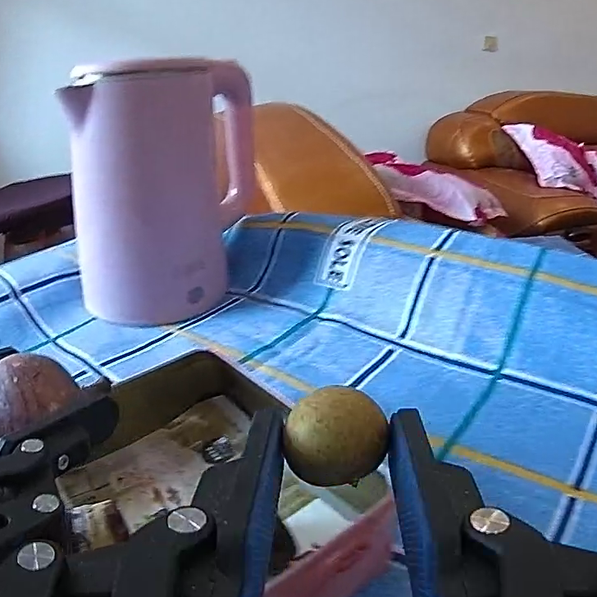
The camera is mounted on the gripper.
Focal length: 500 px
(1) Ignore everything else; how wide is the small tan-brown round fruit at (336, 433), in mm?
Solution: 23 millimeters.
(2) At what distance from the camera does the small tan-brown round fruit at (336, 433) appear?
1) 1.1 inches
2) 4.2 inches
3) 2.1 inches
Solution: 2
